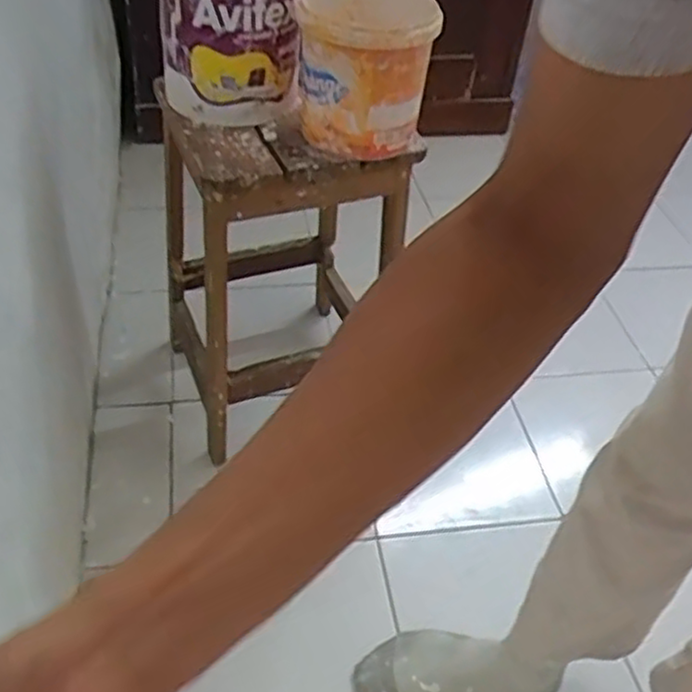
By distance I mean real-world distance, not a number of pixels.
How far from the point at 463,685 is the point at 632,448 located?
0.422 metres

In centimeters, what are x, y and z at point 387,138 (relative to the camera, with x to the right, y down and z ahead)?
(4.9, -24.7, 87.3)

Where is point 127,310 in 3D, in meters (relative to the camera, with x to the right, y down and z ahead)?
(-0.405, -0.066, 1.352)

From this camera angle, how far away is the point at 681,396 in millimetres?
591

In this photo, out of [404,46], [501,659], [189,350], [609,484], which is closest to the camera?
[609,484]

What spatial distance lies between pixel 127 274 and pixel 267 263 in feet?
0.994

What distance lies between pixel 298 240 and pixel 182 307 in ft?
0.790

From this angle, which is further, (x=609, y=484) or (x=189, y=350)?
(x=189, y=350)

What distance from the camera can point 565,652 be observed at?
2.723ft

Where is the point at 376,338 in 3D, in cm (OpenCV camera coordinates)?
(1.3, -0.4, 32.3)

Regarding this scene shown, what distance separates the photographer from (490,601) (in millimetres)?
1099

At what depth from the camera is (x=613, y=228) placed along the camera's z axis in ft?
1.106

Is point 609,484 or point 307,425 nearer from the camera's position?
point 307,425

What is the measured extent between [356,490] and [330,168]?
0.626 metres

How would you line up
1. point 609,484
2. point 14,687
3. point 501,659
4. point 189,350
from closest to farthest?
point 14,687
point 609,484
point 501,659
point 189,350

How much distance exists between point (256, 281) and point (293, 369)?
0.324 metres

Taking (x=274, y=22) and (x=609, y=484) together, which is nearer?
(x=609, y=484)

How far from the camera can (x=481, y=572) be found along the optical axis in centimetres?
109.5

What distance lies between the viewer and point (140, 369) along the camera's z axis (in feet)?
4.154

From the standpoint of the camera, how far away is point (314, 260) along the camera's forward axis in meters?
1.305

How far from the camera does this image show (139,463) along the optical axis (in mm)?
1130

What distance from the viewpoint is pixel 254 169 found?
839 millimetres

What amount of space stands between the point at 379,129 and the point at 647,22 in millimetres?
641
